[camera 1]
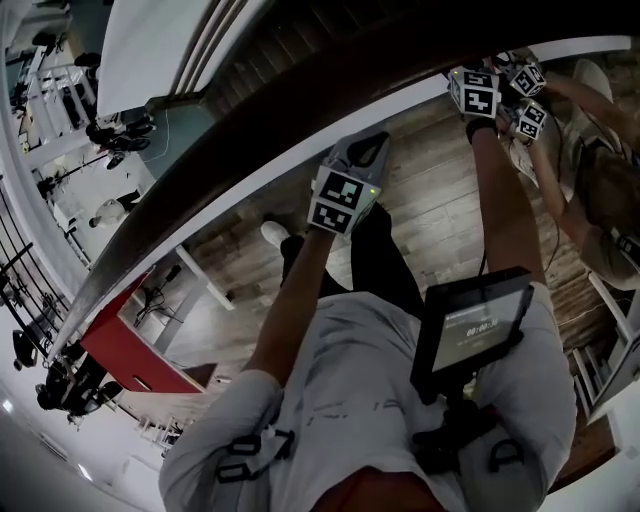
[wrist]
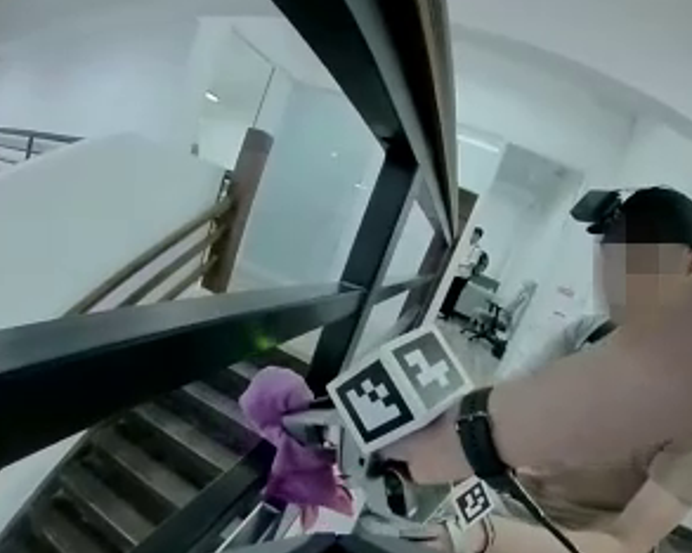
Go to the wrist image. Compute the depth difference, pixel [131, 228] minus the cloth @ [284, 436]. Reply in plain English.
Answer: Something like 1.36m.
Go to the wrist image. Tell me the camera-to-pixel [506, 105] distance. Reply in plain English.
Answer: I'd say 2.82m.
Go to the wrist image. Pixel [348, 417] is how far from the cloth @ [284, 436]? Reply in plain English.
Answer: It's about 0.12m.
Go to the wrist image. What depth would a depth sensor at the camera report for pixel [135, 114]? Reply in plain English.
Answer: 2.89m.
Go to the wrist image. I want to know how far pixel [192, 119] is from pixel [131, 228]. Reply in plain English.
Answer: Roughly 1.71m.
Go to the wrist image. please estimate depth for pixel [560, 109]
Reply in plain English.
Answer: 2.44m, roughly.
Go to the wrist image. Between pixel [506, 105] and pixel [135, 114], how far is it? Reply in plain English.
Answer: Estimated: 3.14m.
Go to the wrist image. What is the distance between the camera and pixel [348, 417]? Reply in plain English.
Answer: It's 0.27m away.
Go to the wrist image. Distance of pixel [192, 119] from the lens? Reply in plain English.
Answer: 2.98m, roughly.
